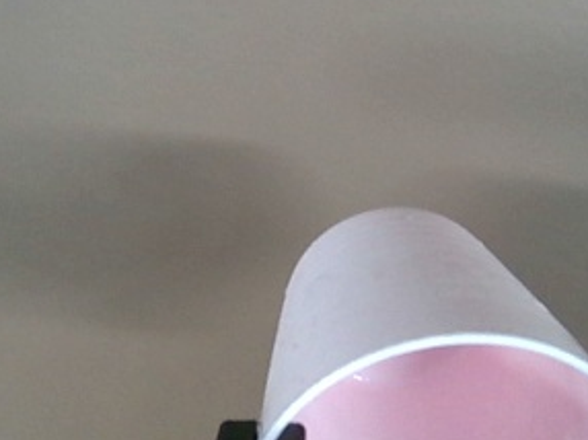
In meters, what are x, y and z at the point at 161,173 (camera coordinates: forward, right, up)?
(0.320, -0.053, 0.019)

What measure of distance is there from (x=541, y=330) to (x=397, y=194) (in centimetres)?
17.5

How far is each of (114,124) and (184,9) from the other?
2.09 inches

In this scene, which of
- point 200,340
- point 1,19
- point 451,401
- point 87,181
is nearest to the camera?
point 451,401

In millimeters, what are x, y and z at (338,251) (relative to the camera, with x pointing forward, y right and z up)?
(208, 12, -8)

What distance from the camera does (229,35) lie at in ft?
0.99

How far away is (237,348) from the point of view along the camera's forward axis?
345 millimetres

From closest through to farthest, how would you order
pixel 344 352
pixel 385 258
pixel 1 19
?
pixel 344 352 → pixel 385 258 → pixel 1 19

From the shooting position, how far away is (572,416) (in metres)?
0.18

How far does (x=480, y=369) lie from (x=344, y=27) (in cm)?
14.0

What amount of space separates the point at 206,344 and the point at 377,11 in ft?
0.51

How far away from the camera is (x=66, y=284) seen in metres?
0.34

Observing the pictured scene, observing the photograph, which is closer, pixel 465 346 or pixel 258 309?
pixel 465 346

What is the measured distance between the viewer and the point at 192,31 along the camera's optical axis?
0.987ft

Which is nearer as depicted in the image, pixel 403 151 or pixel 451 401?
pixel 451 401

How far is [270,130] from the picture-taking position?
1.026ft

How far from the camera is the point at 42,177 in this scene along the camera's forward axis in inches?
12.66

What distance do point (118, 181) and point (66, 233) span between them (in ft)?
0.10

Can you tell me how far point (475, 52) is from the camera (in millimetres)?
301

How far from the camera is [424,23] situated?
29.8 cm

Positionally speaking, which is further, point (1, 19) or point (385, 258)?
point (1, 19)

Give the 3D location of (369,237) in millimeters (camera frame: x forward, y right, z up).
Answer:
(209, 20, -4)

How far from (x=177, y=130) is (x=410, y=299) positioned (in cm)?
17.6
